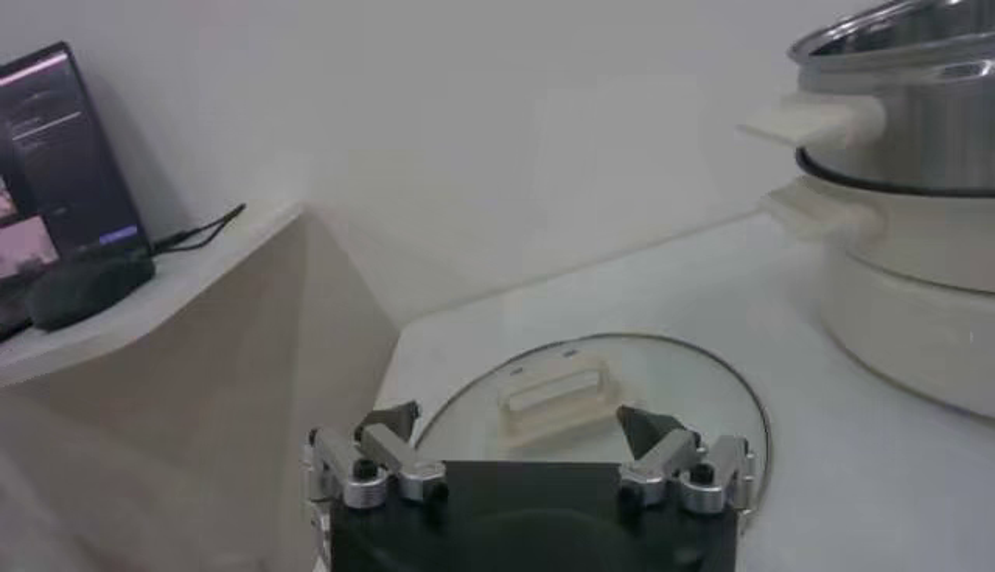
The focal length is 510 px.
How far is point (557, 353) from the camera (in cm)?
49.8
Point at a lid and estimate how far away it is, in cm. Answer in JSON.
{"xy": [534, 414], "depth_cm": 37.5}
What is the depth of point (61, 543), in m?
0.85
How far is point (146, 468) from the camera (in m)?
0.79
